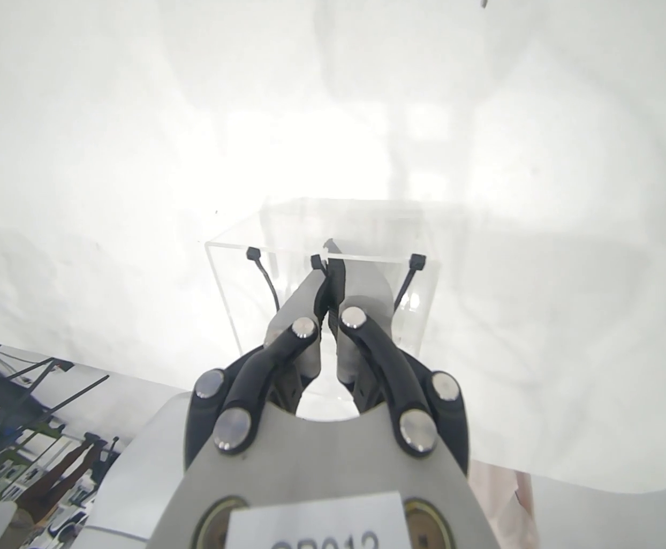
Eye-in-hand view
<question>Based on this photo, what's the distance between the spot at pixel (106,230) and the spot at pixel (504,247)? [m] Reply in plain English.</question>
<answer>Looks like 0.246 m.</answer>
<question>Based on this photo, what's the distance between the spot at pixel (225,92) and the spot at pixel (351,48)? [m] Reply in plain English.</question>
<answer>Looks like 0.057 m.</answer>
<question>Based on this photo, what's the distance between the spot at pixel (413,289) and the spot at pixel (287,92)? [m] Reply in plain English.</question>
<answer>Looks like 0.113 m.</answer>
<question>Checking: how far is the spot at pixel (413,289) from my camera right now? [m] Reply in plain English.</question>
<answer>0.137 m, roughly.</answer>
